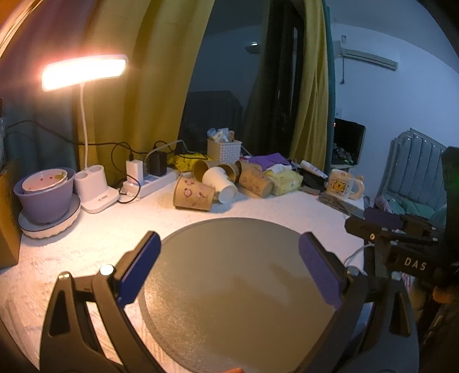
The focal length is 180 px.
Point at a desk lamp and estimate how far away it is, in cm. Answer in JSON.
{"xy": [96, 196], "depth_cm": 33.6}
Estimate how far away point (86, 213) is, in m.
0.29
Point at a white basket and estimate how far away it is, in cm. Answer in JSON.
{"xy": [222, 152], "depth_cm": 59.3}
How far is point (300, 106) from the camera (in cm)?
105.1
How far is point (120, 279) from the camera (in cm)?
6.2
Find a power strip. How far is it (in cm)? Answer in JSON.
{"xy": [152, 184], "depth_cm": 43.5}
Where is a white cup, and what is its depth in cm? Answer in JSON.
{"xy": [215, 178], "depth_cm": 43.8}
